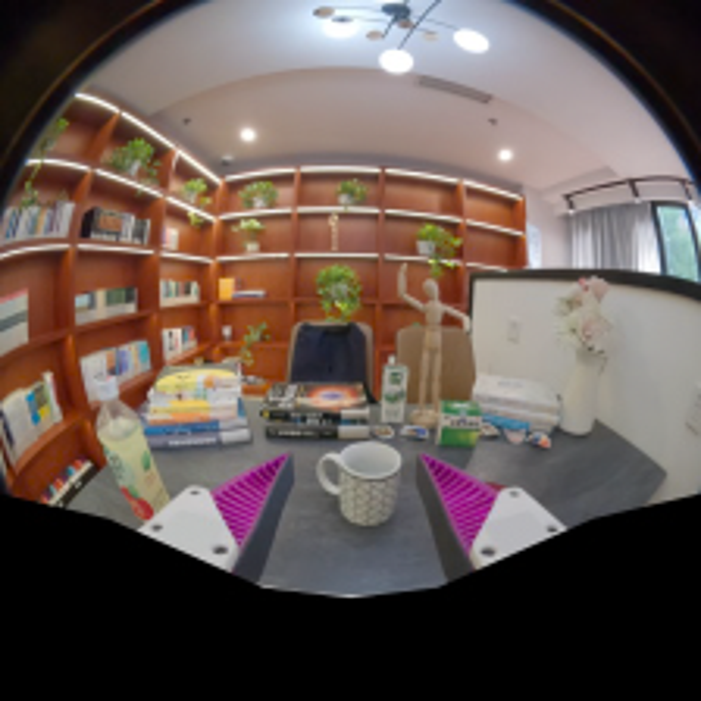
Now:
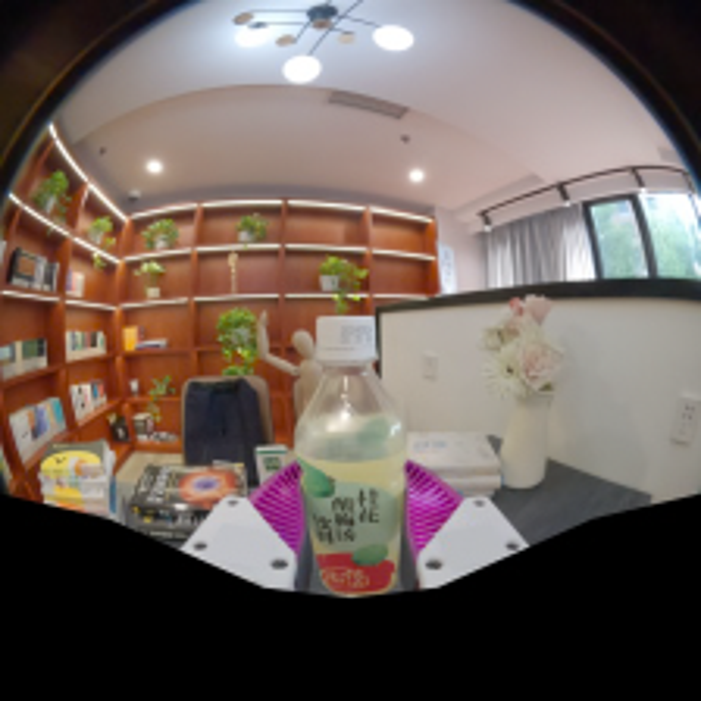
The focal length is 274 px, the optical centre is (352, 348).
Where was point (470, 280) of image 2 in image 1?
[555, 258]
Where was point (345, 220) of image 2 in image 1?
[441, 191]
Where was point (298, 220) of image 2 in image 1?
[396, 188]
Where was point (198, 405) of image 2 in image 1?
[308, 343]
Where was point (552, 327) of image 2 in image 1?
[608, 305]
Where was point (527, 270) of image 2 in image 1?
[605, 256]
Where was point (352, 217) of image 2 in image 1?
[447, 188]
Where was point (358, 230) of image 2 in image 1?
[452, 201]
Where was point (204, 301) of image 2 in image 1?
[305, 257]
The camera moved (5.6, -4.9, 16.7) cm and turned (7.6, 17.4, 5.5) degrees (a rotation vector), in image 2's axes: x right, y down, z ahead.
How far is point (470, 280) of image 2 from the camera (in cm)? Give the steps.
Same point in image 1: (555, 258)
Lens distortion: too large to triangulate
Depth ≈ 267.6 cm
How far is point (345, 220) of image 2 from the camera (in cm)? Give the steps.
Same point in image 1: (441, 191)
Lens distortion: too large to triangulate
Depth ≈ 247.7 cm
